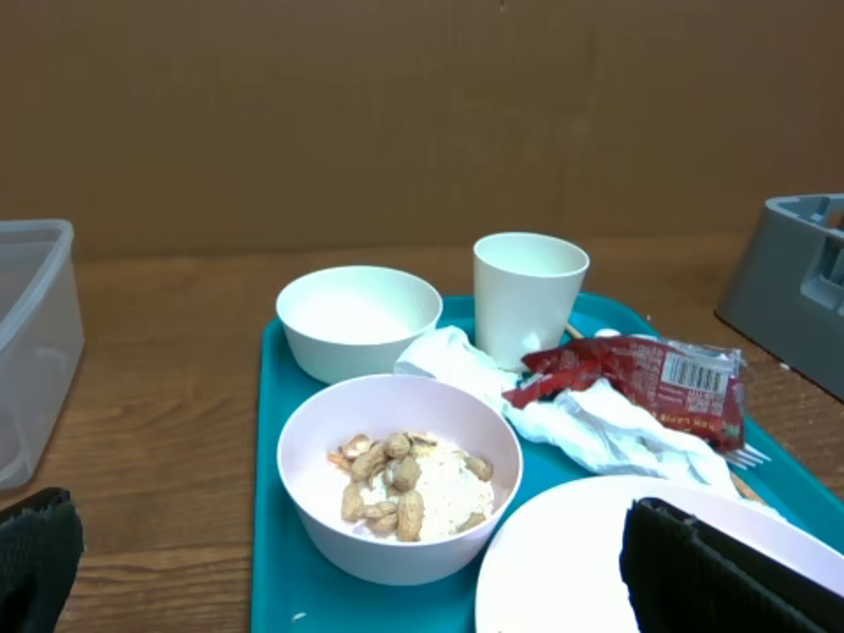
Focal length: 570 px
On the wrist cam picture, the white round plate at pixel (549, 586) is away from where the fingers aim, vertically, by 15.5 centimeters down.
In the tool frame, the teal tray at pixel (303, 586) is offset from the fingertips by 2.3 centimeters left, 15.9 centimeters down and 11.4 centimeters forward.
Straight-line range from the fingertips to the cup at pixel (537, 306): 31.1 centimeters.
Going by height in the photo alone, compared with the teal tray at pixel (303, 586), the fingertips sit higher.
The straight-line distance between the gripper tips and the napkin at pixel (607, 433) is 27.3 centimeters.
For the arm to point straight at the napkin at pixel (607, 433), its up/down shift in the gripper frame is 12.9 centimeters down.
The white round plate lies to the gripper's right.
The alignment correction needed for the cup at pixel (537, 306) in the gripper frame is 12.2 centimeters right and 8.8 centimeters down.
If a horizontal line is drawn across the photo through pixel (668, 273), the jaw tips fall below it.
